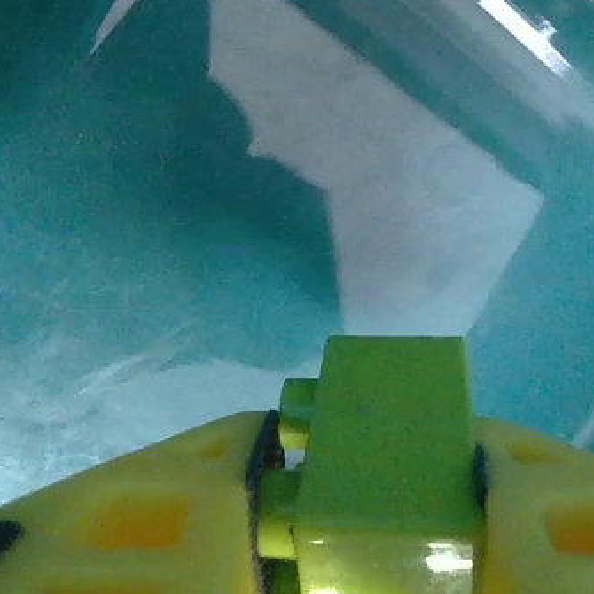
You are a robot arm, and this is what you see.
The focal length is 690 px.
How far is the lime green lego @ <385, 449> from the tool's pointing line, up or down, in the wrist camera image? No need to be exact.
up by 0.01 m
